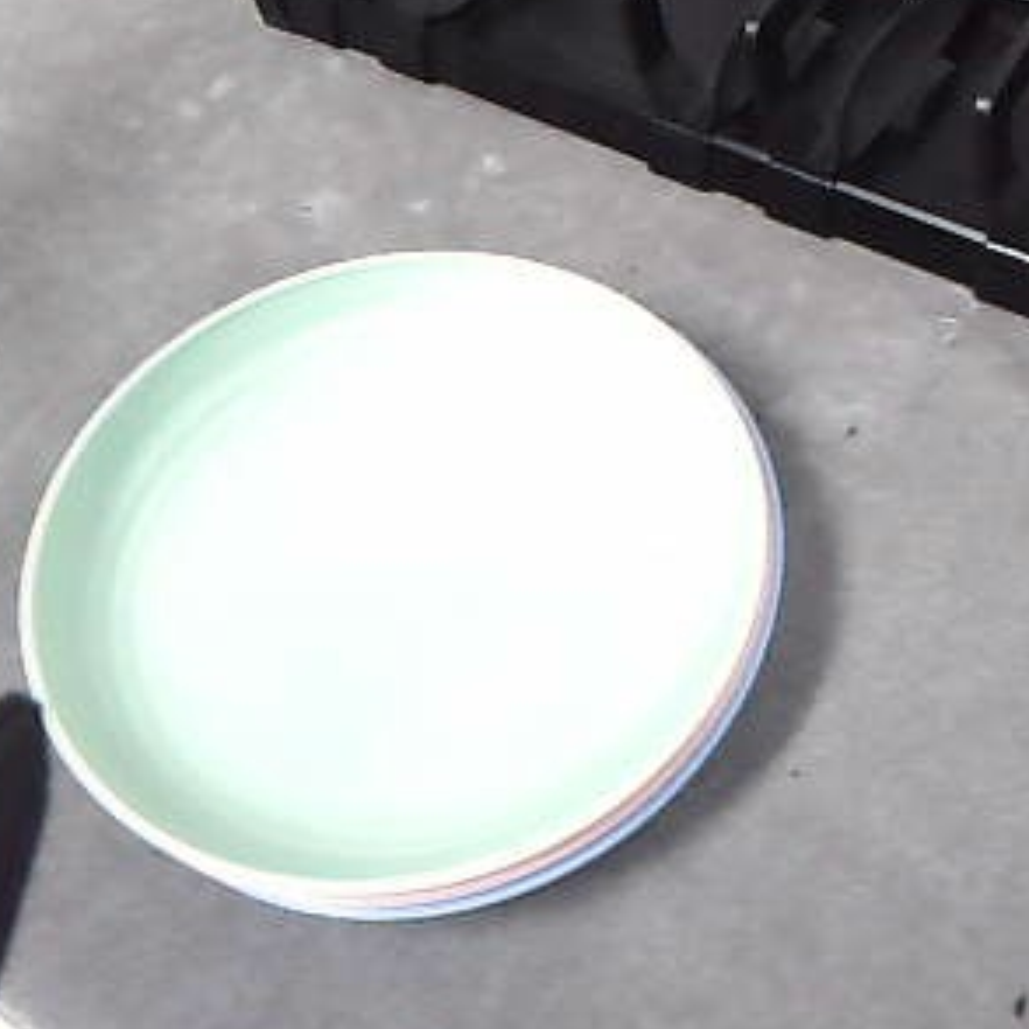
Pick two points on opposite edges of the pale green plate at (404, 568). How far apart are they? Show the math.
Physical size ≈ 21.1 cm
Edges: (22, 643), (777, 514)
Apparent size = sqrt((777 - 22)^2 + (643 - 514)^2) = 766 px
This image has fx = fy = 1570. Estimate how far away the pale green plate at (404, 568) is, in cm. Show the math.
Depth = focal length * physical size / apparent size = 1570 * 21.1 / 766 = 43.2 cm
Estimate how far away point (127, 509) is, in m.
0.47
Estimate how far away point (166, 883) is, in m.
0.42
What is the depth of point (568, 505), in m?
0.46
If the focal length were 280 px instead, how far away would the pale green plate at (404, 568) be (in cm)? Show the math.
Depth = focal length * physical size / apparent size = 280 * 21.1 / 766 = 7.7 cm
